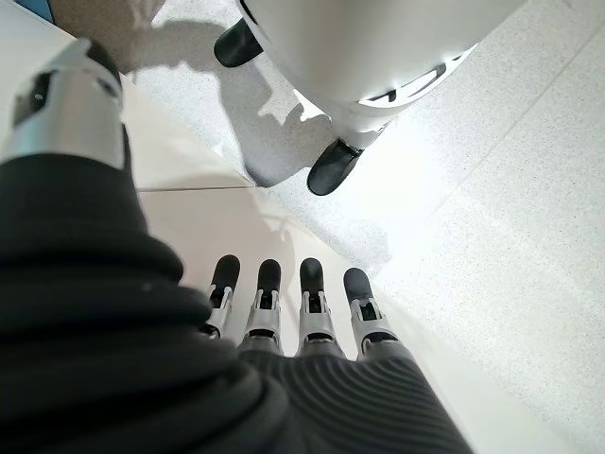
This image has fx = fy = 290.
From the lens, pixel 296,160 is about 59 centimetres away.
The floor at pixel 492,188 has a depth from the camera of 56 centimetres.
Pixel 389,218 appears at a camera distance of 58 centimetres.
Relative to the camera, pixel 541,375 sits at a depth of 56 centimetres.
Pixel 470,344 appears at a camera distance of 57 centimetres.
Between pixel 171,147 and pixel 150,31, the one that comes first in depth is pixel 171,147.
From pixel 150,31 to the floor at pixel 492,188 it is 72 centimetres.
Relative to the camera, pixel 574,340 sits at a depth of 56 centimetres.
